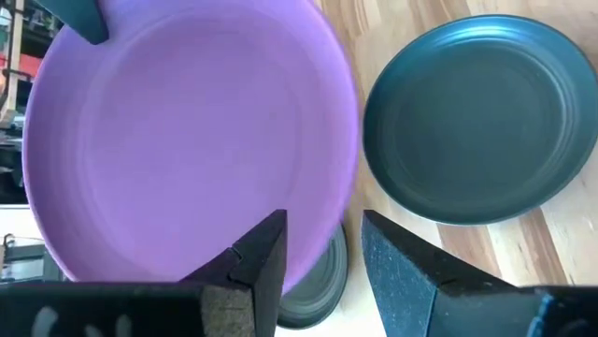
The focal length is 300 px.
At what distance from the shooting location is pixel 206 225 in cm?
17.5

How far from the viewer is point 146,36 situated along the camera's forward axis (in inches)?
7.29

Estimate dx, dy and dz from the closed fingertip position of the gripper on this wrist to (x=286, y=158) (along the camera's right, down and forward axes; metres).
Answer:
(-0.018, -0.026, 0.058)

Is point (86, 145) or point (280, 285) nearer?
point (280, 285)

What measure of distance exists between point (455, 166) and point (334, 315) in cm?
23.0

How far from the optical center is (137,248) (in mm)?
180

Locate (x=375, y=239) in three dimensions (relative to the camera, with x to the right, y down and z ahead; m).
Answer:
(0.022, 0.020, 0.089)

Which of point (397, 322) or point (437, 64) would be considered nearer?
point (397, 322)

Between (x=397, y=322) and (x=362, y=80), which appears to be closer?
(x=397, y=322)

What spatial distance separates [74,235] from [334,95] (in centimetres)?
17.3

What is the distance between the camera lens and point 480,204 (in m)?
0.27

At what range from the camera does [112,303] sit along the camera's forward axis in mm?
34

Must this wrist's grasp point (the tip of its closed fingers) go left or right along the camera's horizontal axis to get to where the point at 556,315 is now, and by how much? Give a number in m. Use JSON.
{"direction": "right", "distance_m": 0.021}

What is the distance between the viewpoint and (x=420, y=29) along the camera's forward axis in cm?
34.3

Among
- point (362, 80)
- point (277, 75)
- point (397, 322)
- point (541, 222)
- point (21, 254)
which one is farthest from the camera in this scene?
point (21, 254)

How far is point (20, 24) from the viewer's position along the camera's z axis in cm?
271.2

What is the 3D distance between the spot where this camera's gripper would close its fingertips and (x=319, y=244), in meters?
0.03

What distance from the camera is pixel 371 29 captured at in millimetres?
383

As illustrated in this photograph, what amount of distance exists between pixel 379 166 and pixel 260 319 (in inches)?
11.49

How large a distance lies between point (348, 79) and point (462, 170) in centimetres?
21.1

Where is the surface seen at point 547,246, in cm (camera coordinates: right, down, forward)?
(20.8, 6.4, 25.4)

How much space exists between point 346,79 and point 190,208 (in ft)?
0.38

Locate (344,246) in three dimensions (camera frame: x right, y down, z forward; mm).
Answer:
(53, 92, 368)

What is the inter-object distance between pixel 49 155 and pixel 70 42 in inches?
2.75

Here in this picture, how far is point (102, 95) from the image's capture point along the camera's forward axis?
0.19 m

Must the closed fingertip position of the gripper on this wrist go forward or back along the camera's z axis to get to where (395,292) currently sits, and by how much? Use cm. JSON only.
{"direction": "back", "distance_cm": 3.2}

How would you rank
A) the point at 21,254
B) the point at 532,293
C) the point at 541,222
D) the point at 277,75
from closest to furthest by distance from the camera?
1. the point at 532,293
2. the point at 277,75
3. the point at 541,222
4. the point at 21,254
